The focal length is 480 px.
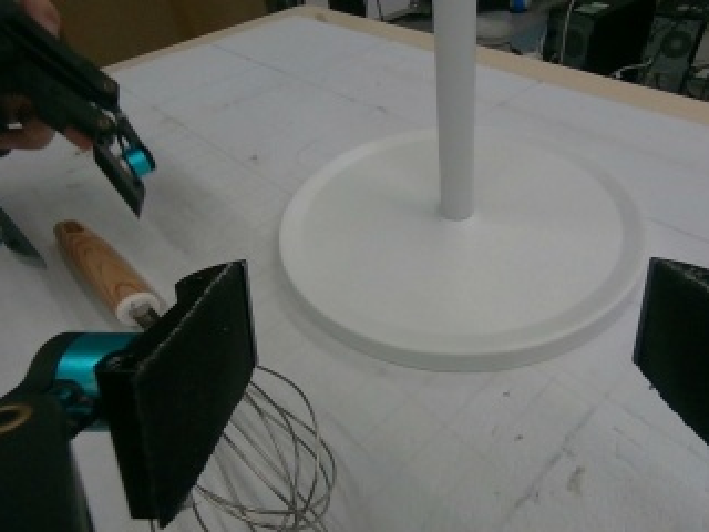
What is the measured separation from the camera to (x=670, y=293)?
85 mm

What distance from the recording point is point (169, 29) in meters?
1.763

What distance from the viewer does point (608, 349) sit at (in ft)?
0.677

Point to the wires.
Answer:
(266, 466)

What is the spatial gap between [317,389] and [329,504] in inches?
1.98

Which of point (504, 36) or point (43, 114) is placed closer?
point (43, 114)

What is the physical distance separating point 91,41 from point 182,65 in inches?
53.14

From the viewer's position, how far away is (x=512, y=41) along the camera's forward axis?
2313 mm

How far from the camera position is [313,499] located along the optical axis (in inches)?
7.06

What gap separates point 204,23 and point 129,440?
6.752 feet

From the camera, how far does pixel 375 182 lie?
30.9 centimetres

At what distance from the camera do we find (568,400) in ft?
0.628

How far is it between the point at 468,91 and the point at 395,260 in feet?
0.297

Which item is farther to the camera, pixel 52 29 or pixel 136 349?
pixel 52 29

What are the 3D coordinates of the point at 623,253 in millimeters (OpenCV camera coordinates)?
(136, -6, 233)

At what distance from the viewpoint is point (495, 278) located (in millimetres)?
233

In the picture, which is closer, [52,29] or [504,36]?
[52,29]

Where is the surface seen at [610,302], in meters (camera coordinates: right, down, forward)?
(0.117, 0.017, 0.211)
